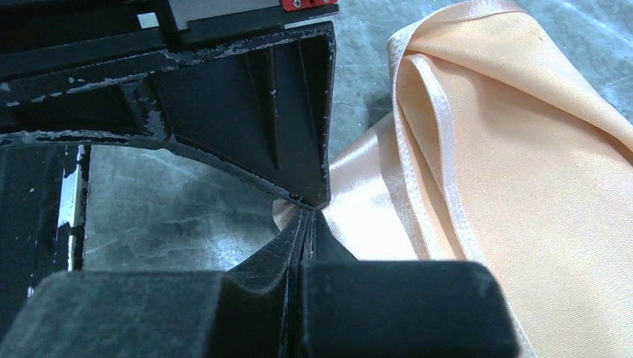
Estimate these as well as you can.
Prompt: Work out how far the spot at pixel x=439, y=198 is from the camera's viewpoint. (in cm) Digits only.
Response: 14.9

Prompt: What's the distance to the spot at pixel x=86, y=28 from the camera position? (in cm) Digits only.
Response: 6.9

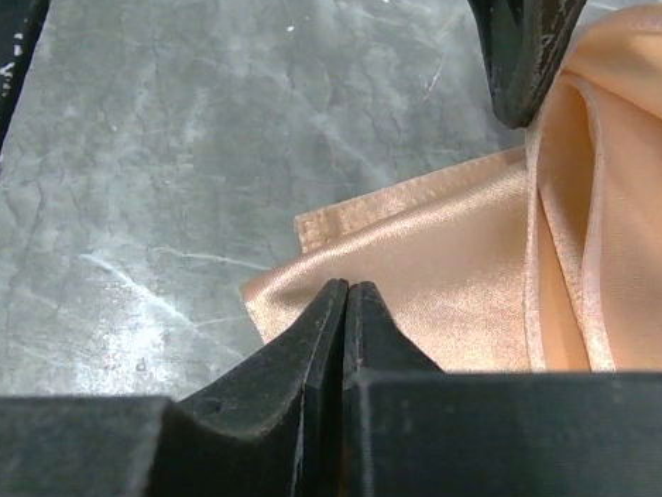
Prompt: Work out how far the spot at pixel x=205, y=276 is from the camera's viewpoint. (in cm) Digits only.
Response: 16.3

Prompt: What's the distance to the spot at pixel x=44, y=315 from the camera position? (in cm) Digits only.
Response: 15.9

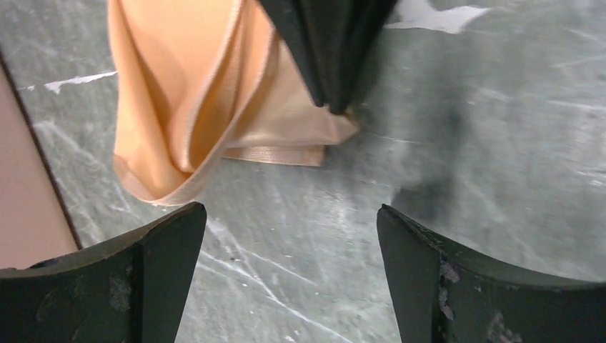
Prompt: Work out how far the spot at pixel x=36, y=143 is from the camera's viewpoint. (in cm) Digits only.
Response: 29.8

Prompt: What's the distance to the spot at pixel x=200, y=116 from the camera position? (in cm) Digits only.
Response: 16.4

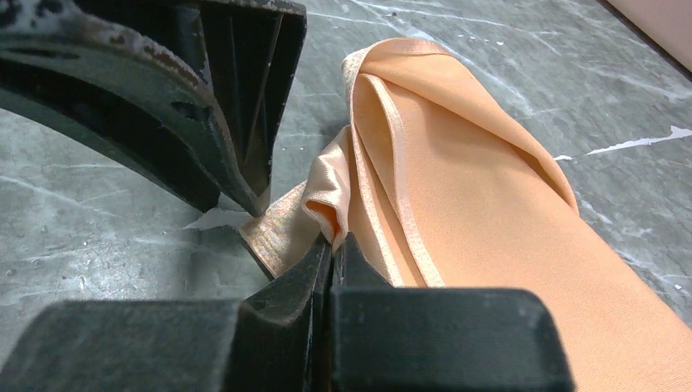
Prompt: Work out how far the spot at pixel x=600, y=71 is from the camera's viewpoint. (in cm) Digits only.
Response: 26.1

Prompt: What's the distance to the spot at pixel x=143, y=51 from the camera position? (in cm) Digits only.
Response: 5.4

